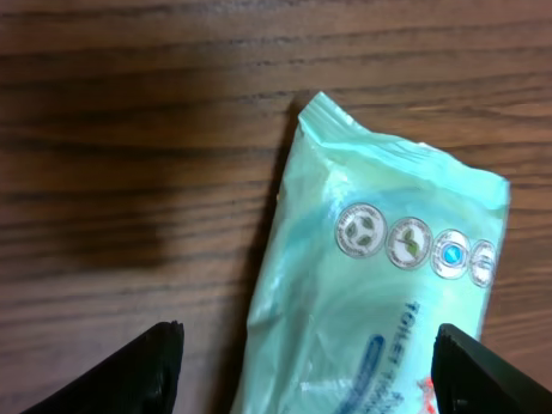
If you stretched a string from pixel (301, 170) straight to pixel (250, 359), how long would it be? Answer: 2.3 inches
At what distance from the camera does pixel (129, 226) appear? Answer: 4.2 inches
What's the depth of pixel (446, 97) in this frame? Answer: 4.7 inches
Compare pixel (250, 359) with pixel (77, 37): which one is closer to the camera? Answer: pixel (77, 37)
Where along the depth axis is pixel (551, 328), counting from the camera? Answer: 6.8 inches
